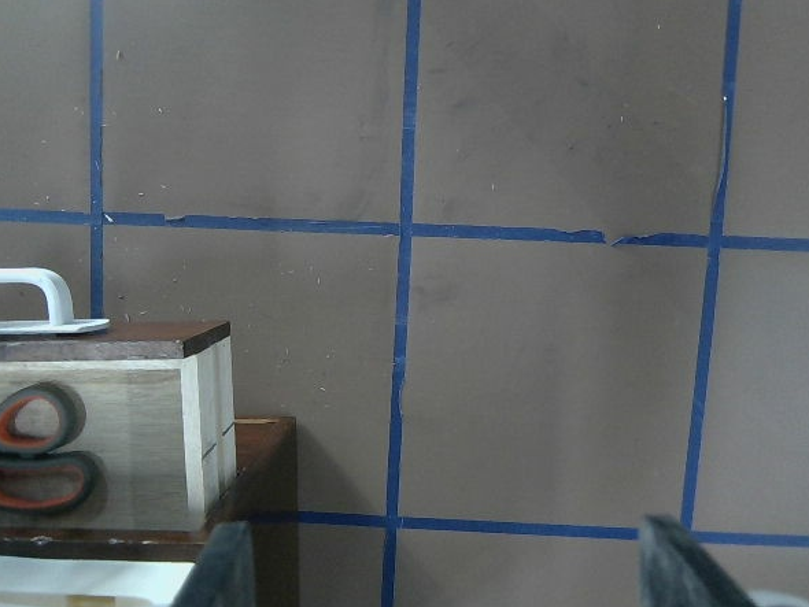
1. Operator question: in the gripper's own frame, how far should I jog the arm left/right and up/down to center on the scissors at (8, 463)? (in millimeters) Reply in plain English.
The sideways and vertical offset from the gripper's axis to the scissors at (8, 463) is 220 mm left and 46 mm down.
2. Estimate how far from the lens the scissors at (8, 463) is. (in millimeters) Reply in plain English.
Along the camera's viewing axis, the scissors at (8, 463) are 341 mm out.
